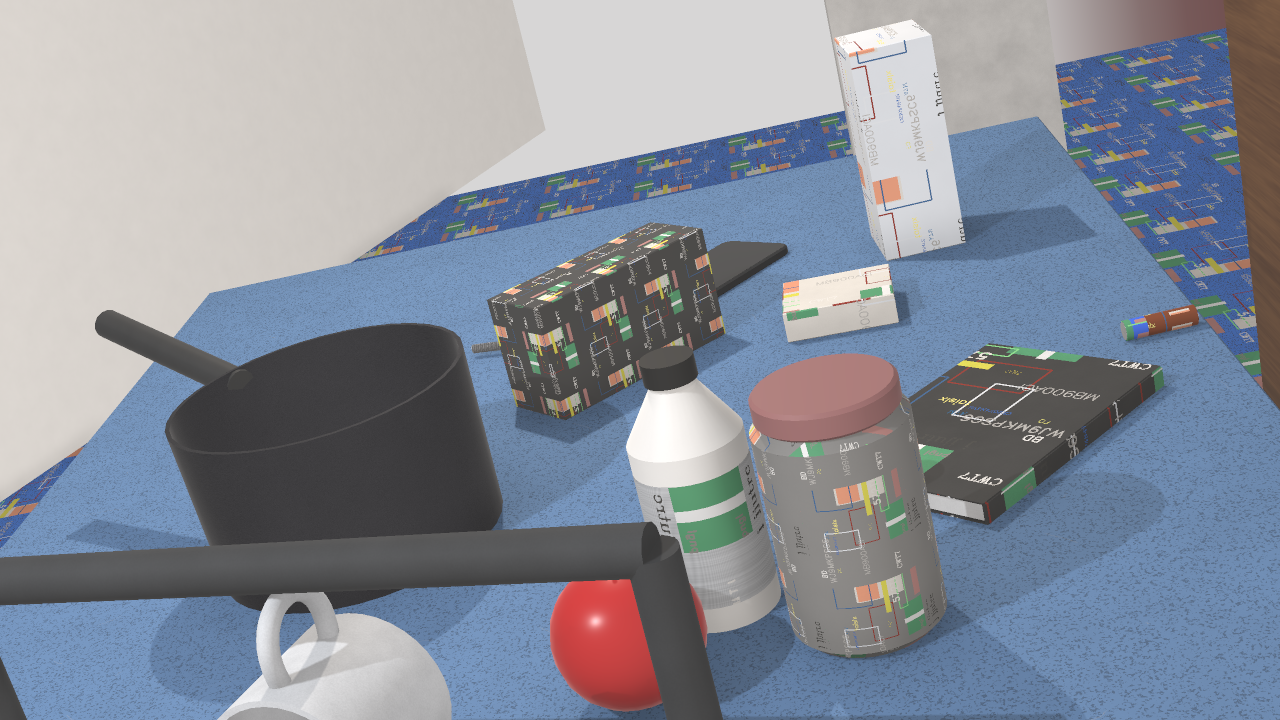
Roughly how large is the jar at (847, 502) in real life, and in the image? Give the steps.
True span ≈ 15.5 cm
Opposite edges: (816, 357), (881, 654)
Span in pixels = √((881 - 816)² + (654 - 357)²) = 304 px
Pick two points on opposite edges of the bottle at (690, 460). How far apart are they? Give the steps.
True span ≈ 15.9 cm
Opposite edges: (662, 348), (733, 629)
Span in pixels = √((733 - 662)² + (629 - 348)²) = 290 px
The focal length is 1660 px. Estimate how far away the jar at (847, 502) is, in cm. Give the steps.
Distance from the camera = focal length × true span / span in pixels = 1660 × 15.5 / 304 = 84.6 cm
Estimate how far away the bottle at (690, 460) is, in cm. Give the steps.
Distance from the camera = focal length × true span / span in pixels = 1660 × 15.9 / 290 = 91.0 cm
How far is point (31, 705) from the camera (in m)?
1.015
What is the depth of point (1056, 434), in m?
1.007
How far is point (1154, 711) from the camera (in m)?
0.760
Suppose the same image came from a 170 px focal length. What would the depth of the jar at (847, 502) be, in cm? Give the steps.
Distance from the camera = focal length × true span / span in pixels = 170 × 15.5 / 304 = 8.7 cm
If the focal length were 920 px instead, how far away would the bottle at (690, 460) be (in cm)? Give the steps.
Distance from the camera = focal length × true span / span in pixels = 920 × 15.9 / 290 = 50.4 cm
